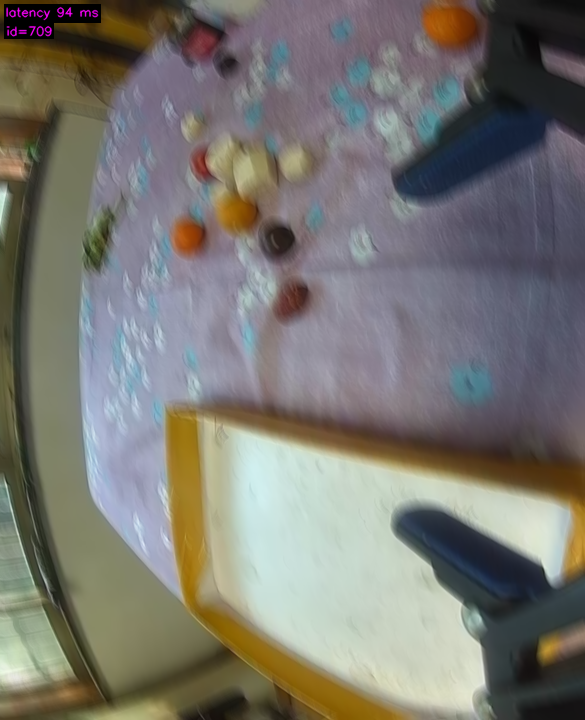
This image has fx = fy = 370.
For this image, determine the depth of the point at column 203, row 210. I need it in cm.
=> 33.6 centimetres.
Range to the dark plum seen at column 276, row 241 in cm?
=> 24.4 centimetres.
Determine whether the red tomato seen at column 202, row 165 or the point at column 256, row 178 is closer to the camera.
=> The point at column 256, row 178.
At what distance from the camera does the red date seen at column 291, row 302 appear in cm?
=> 24.4 centimetres.
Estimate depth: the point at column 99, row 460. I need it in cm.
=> 55.2 centimetres.
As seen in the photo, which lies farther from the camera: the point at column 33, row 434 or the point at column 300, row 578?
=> The point at column 33, row 434.
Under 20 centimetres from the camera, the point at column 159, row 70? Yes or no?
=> No.
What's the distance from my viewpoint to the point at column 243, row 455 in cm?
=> 29.9 centimetres.
